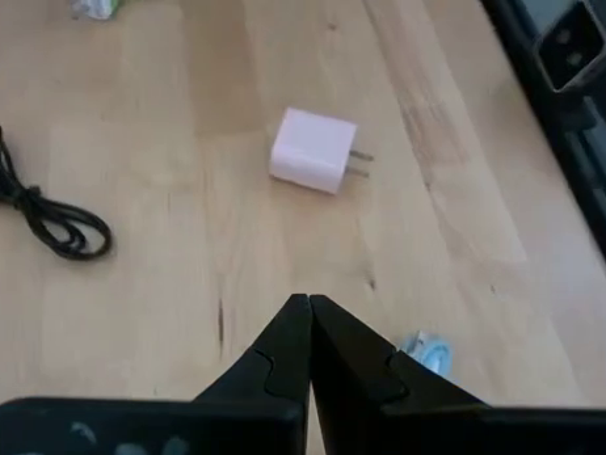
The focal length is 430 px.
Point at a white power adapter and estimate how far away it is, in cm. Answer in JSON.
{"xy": [312, 144], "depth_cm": 24.5}
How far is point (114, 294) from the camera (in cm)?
23.3
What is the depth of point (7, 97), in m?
0.29
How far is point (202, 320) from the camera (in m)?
0.23
